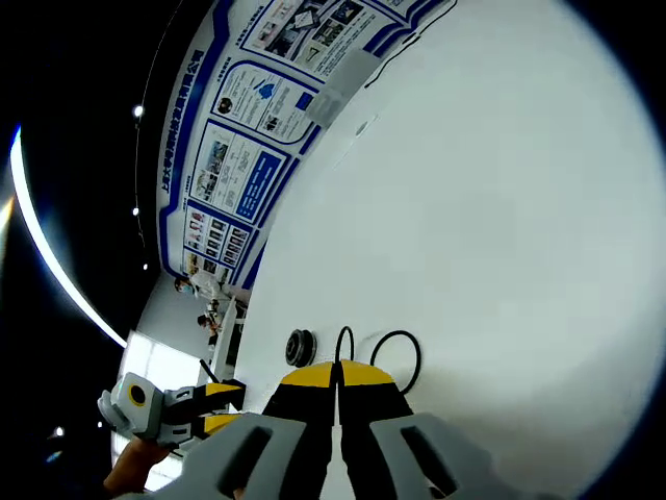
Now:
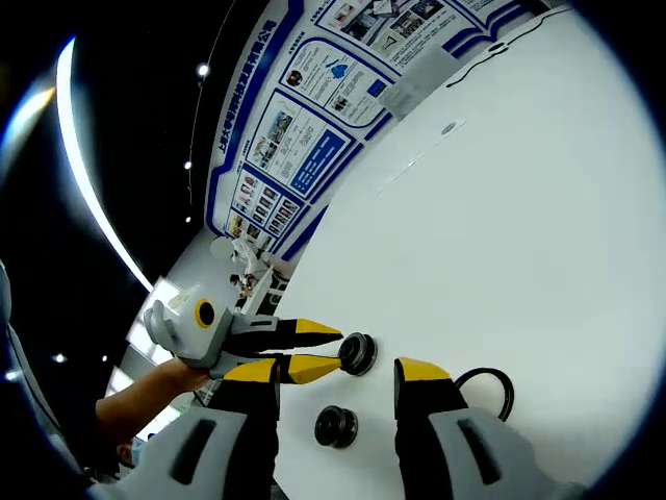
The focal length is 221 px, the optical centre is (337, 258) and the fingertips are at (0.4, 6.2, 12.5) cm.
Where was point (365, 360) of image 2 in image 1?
[306, 352]
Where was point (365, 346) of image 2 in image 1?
[303, 340]
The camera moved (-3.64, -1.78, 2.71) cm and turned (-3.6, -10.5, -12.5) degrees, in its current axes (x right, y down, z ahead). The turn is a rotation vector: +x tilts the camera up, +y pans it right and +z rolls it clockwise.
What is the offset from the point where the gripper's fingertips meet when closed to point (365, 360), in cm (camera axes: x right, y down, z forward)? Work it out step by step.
In image 1: (306, 352)
Lens distortion: too large to triangulate
Depth by eye ≈ 18.7 cm
Right of the camera ≈ 2.6 cm
Down from the camera ≈ 9.5 cm
From the fingertips = (right, down, depth) - fingertips = (2.6, 9.5, 18.7) - (0.4, 6.2, 12.5) = (2.2, 3.3, 6.2) cm
Between the fingers? no
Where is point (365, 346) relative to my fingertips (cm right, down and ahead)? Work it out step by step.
In image 1: (303, 340)
Lens distortion: too large to triangulate
Depth by eye ≈ 19.1 cm
Right of the camera ≈ 2.6 cm
Down from the camera ≈ 8.1 cm
From the fingertips = (right, down, depth) - fingertips = (2.6, 8.1, 19.1) - (0.4, 6.2, 12.5) = (2.2, 1.9, 6.6) cm
Between the fingers? no
